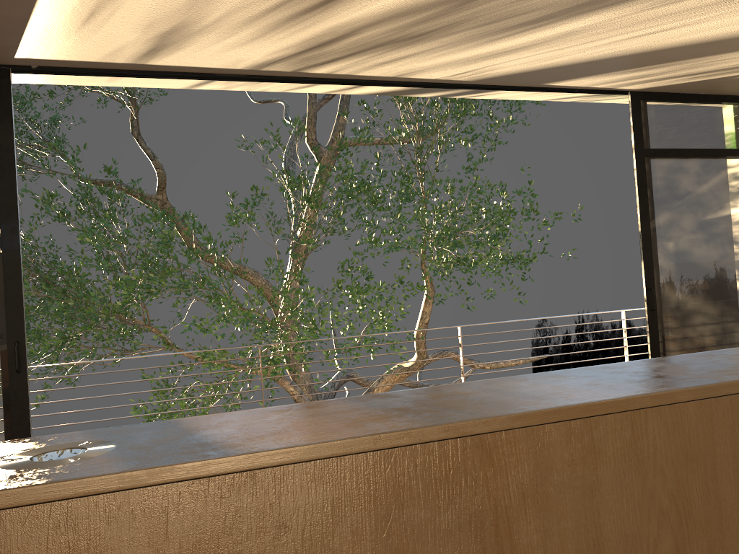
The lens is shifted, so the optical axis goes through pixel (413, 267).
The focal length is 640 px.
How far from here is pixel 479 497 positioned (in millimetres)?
879

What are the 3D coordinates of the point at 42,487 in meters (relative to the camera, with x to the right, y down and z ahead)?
(-0.41, 0.24, 0.71)

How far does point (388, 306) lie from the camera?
842 cm

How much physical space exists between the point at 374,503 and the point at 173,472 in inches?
10.0

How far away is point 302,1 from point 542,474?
6.69 feet

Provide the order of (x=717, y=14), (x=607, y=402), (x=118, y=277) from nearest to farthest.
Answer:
(x=607, y=402), (x=717, y=14), (x=118, y=277)

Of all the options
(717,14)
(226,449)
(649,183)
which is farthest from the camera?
(649,183)

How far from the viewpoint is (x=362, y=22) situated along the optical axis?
2.69 metres

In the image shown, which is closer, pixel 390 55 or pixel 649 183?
pixel 390 55

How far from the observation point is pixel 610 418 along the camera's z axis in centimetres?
95

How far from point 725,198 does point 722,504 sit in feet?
15.0

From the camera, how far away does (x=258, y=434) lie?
2.90 feet

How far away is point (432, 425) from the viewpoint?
0.86 meters

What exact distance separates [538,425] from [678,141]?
14.9 ft

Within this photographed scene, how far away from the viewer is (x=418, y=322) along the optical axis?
35.0 feet

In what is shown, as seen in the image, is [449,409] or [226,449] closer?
[226,449]

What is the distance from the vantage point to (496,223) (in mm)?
7870

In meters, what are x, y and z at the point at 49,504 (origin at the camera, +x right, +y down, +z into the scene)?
(-0.41, 0.26, 0.71)

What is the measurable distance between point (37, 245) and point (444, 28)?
8548 millimetres

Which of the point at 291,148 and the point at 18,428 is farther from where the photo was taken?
the point at 291,148

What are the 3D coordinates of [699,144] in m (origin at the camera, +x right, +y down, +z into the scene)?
(2.22, -0.96, 4.96)

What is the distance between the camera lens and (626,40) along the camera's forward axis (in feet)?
10.1

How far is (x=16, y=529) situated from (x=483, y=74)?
3.71 m
